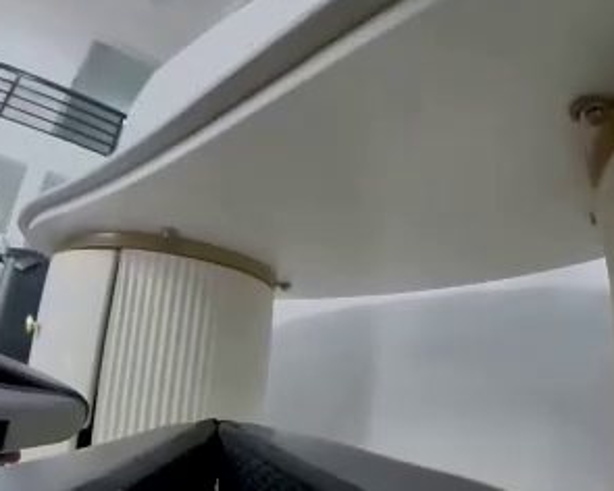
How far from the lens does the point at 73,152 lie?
315.7cm

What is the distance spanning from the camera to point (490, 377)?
51.4 centimetres

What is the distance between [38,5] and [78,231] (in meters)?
5.158

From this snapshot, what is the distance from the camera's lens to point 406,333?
2.092 ft

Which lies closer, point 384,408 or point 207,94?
point 207,94

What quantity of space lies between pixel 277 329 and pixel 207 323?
1.692 ft

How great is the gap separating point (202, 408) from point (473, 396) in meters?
0.468

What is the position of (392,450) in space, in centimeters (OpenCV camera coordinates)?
(18.9, 40.0, 57.0)

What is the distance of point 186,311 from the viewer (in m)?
0.343

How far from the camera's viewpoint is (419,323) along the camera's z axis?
0.628 m

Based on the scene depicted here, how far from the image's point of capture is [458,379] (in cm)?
54.7

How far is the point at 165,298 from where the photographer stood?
332 millimetres

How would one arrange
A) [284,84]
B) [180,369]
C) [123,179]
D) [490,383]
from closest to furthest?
[284,84]
[123,179]
[180,369]
[490,383]

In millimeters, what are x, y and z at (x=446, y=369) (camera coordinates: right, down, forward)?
(268, 223, 568)

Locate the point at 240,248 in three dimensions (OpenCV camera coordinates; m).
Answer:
(-0.083, 0.003, 0.393)

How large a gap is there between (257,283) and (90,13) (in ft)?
17.225

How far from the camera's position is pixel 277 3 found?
1526mm

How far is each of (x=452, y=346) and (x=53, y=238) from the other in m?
0.691

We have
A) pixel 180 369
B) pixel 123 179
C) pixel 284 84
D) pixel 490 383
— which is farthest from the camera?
pixel 490 383

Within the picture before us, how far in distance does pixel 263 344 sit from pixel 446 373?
0.360 metres

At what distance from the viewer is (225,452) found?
0.091 metres

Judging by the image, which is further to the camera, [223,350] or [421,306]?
[421,306]
